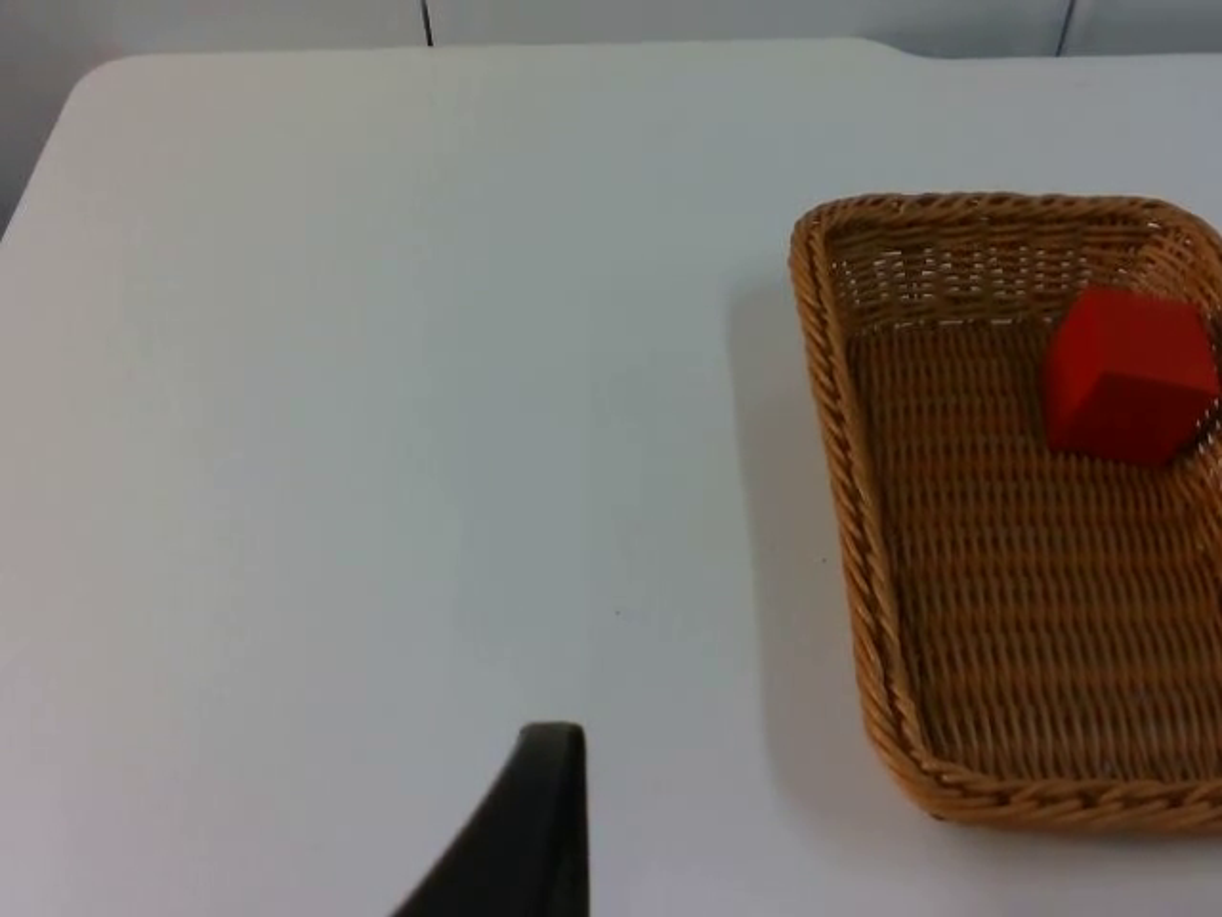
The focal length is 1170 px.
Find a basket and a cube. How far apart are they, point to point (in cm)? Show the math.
Basket: at (846, 480), depth ≈ 42.1 cm
Cube: at (1129, 375), depth ≈ 45.2 cm
Offset in the image plane ≈ 12.0 cm
Depth offset = 45.2 - 42.1 = 3.1 cm
Total distance = sqrt(offset in the image plane^2 + depth offset^2) = sqrt(12.0^2 + 3.1^2) = 12.4 cm
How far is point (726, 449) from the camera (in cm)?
51.4
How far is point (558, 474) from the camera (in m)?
0.51
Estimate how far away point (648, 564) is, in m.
0.47
